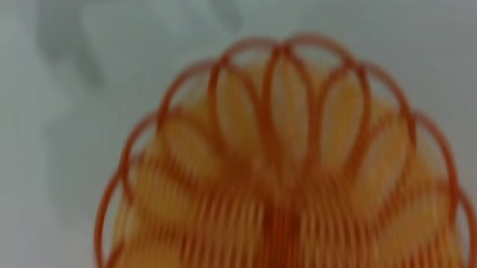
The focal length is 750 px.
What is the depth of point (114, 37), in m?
0.377
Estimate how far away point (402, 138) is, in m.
0.301
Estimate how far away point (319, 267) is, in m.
0.295
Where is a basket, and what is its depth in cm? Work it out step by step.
Position in the image: (286, 214)
Edge pixels: (96, 229), (476, 229)
Size in pixels = 476 - 96 = 380 px
True size ≈ 16.6 cm
Depth = focal length · true size / size in pixels = 750 · 16.6 / 380 = 32.8 cm
